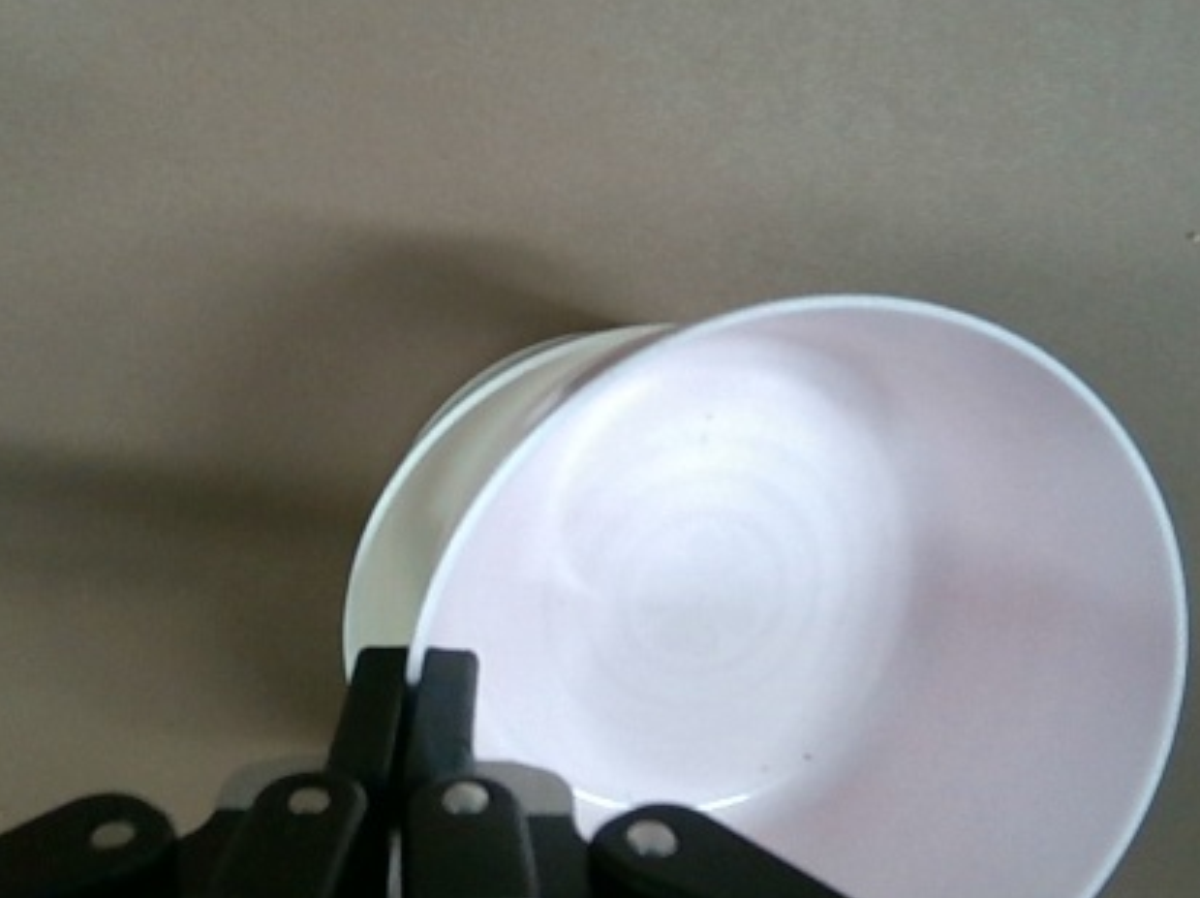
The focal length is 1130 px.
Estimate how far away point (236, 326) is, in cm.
23.6
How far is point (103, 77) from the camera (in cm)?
22.2
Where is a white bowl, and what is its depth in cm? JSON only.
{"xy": [815, 571], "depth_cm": 20.2}
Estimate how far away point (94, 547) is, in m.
0.24
